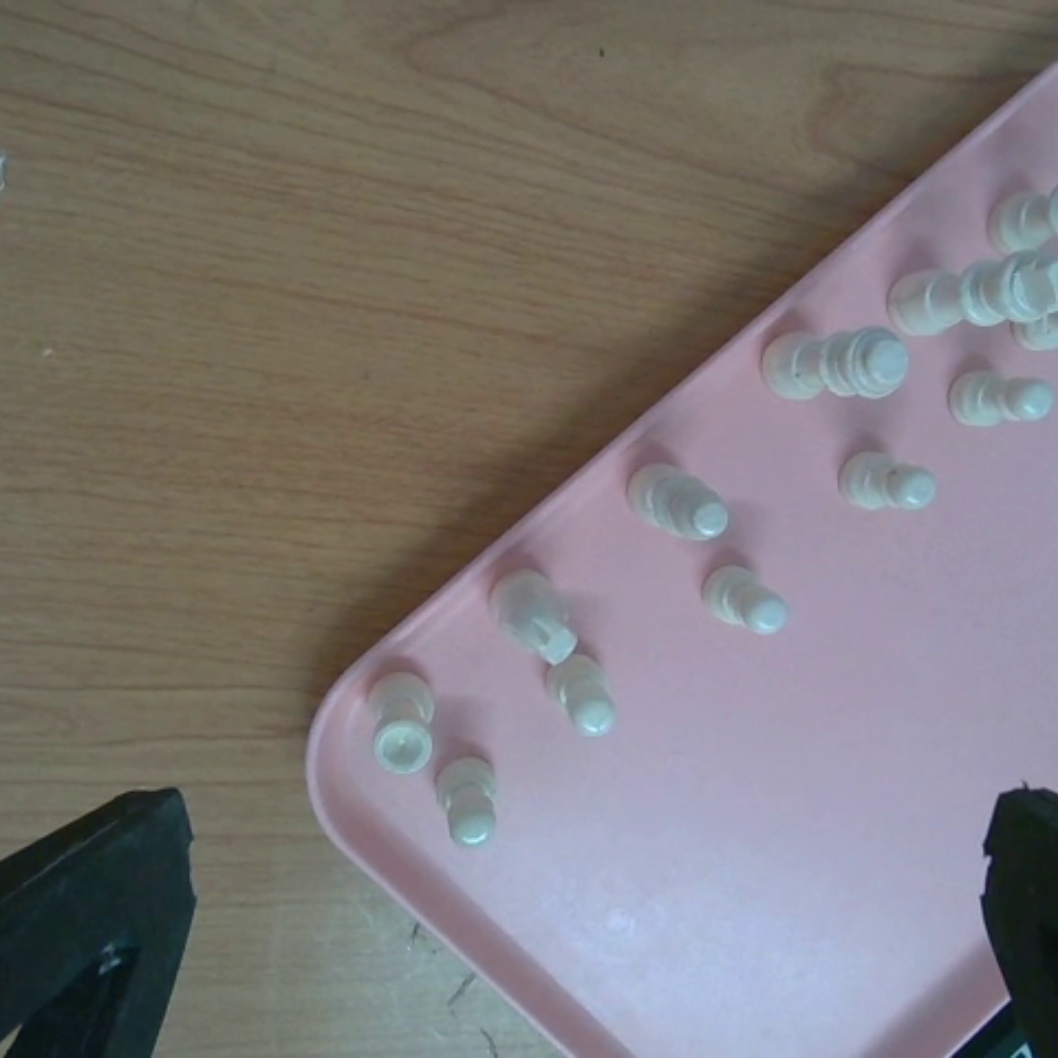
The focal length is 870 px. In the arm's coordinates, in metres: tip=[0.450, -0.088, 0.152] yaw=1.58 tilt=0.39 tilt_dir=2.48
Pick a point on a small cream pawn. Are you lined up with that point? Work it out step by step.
Small cream pawn: at (878, 483)
Where the gripper would land: (463, 602)
Gap right in the picture ≈ 0.111 m
Gap up in the picture ≈ 0.028 m
Picture right, in the arm's axes = (cos(yaw), sin(yaw)) = (cos(1.58), sin(1.58)) = (-0.009, 1.000)
Picture up, in the arm's axes = (-sin(yaw), cos(yaw)) = (-1.000, -0.009)
Move = gap right · picture right + gap up · picture up = 0.111 · (-0.009, 1.000) + 0.028 · (-1.000, -0.009) = (-0.029, 0.111) m
New position = tip + move = (0.450, -0.088) + (-0.029, 0.111) = (0.421, 0.023) m
Distance to move = √((-0.029)² + 0.111²) = 0.115 m
Lined up (within 0.02 m)? 0.115 ≥ 0.02, so no
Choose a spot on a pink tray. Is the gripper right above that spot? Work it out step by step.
Pink tray: at (739, 871)
Where the gripper would land: (463, 602)
Gap right in the picture ≈ 0.080 m
Gap up in the picture ≈ -0.088 m
Picture right, in the arm's axes = (cos(yaw), sin(yaw)) = (cos(1.58), sin(1.58)) = (-0.009, 1.000)
Picture up, in the arm's axes = (-sin(yaw), cos(yaw)) = (-1.000, -0.009)
Move = gap right · picture right + gap up · picture up = 0.080 · (-0.009, 1.000) + (-0.088) · (-1.000, -0.009) = (0.087, 0.081) m
New position = tip + move = (0.450, -0.088) + (0.087, 0.081) = (0.537, -0.007) m
Distance to move = √(0.087² + 0.081²) = 0.119 m
Lined up (within 0.02 m)? 0.119 ≥ 0.02, so no
